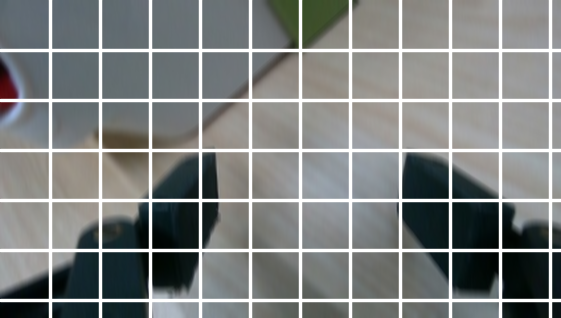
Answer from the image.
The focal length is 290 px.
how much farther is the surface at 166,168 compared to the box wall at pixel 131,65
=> 0.036 meters
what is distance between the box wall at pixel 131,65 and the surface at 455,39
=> 0.167 meters
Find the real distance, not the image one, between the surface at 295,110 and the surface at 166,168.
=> 0.071 meters
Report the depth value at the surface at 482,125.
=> 0.128 meters
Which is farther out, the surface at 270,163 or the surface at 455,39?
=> the surface at 455,39
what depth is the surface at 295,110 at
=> 0.148 meters
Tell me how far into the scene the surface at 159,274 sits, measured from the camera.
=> 0.068 meters
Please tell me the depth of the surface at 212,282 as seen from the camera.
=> 0.108 meters
